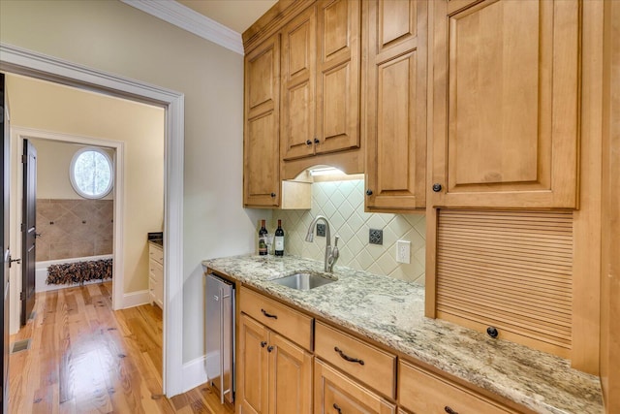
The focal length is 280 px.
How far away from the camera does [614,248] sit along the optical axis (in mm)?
595

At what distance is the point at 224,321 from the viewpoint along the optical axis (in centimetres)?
181

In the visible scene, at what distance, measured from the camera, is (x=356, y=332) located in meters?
1.04

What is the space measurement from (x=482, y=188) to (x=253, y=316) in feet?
4.34

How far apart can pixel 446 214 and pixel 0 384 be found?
2.56 metres

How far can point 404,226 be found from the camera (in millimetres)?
1603

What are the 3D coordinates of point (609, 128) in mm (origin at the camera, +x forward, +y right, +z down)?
(639, 690, -181)

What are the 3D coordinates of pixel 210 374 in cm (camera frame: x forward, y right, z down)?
(198, -71, 120)

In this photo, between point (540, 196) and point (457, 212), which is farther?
point (457, 212)

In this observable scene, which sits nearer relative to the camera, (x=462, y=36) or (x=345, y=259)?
(x=462, y=36)

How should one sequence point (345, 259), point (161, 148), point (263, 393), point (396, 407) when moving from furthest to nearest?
point (161, 148) → point (345, 259) → point (263, 393) → point (396, 407)

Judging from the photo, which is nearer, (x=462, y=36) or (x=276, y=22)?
(x=462, y=36)

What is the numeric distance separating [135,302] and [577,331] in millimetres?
4268

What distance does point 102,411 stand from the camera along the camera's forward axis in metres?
1.80

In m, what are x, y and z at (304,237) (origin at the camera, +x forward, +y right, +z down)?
(2.24, -0.04, 0.24)

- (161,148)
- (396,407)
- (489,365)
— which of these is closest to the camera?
(489,365)

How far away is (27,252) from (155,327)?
62.0 inches

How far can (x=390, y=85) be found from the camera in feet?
4.25

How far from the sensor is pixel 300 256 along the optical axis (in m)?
2.28

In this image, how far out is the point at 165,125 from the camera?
1977mm

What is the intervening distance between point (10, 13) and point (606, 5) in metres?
2.42

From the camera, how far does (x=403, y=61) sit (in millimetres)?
1243

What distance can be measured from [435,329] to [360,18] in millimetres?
1501
